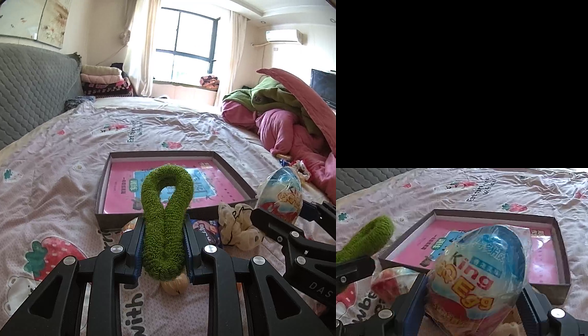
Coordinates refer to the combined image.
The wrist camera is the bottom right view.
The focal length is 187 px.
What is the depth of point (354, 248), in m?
0.141
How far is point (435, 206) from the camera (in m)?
0.552
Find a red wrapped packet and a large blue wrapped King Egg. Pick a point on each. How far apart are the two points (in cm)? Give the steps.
Red wrapped packet: pixel (388, 281), depth ≈ 21.5 cm
Large blue wrapped King Egg: pixel (479, 278), depth ≈ 8.6 cm
Gap in the image plane ≈ 11.9 cm
Depth gap = 21.5 - 8.6 = 12.9 cm
Straight-line distance = √(gap in the image plane² + depth gap²) = √(11.9² + 12.9²) = 17.6 cm
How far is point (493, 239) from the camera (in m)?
0.097
